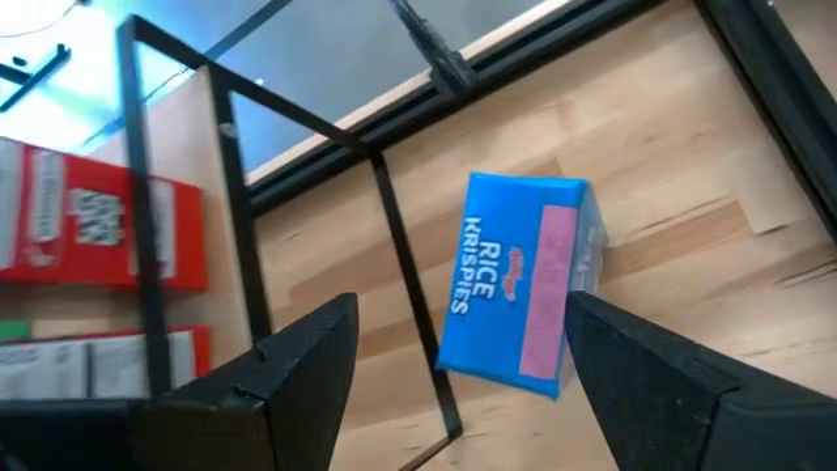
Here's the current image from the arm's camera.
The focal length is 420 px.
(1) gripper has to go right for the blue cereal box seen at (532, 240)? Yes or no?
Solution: Yes
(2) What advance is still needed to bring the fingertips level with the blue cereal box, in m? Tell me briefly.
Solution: Looks like 0.032 m.
